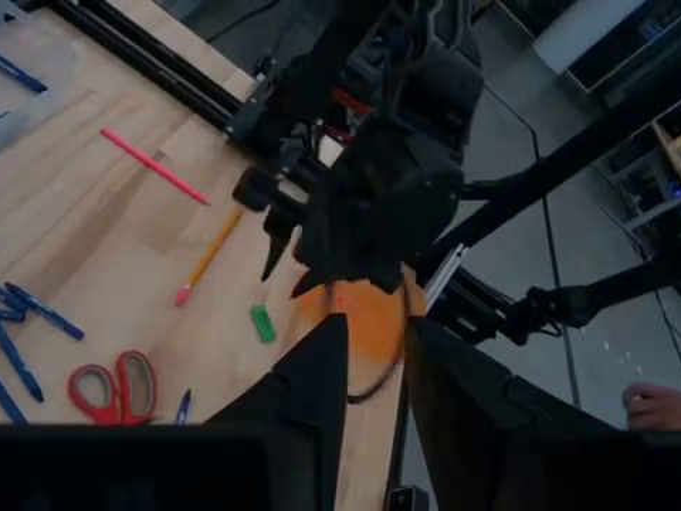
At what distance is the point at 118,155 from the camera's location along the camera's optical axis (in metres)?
0.602

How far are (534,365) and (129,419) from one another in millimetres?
2585

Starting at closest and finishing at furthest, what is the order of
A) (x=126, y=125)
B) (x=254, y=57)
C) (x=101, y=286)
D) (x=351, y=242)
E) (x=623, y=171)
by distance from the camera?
(x=351, y=242)
(x=101, y=286)
(x=126, y=125)
(x=254, y=57)
(x=623, y=171)

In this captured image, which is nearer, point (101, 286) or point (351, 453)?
point (101, 286)

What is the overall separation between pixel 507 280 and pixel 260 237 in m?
2.627

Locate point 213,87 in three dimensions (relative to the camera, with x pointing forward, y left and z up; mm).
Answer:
(768, 213, 281)

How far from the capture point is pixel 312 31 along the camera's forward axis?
2711 mm

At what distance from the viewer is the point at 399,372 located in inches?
27.66

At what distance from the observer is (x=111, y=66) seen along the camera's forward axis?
0.677 metres

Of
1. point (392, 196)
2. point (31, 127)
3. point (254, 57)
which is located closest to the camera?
point (392, 196)

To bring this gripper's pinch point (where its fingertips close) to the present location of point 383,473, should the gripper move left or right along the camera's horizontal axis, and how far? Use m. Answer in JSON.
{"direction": "right", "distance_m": 0.046}

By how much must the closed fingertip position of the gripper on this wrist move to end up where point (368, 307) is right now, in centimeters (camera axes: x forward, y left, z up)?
(60.5, -3.3, -6.1)

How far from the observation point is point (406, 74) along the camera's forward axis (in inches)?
13.94

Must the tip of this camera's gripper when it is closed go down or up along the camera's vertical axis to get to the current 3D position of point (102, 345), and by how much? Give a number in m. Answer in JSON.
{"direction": "down", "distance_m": 0.073}

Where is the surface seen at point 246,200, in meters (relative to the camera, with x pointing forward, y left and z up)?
(0.414, 0.085, 0.049)

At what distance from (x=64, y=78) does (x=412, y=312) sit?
1.917ft

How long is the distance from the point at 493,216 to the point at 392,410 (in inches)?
13.51

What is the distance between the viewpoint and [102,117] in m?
0.618

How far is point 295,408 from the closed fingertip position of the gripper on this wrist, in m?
0.049

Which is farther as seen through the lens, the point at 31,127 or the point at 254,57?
the point at 254,57

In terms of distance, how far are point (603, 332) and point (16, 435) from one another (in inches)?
156.28

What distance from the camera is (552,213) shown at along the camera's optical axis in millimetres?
4011

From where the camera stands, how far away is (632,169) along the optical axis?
18.076 ft

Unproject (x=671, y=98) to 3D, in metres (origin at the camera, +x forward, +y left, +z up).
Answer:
(0.546, -0.396, 0.187)

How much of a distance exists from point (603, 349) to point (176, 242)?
136.26 inches

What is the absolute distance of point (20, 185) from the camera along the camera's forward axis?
50.1 centimetres
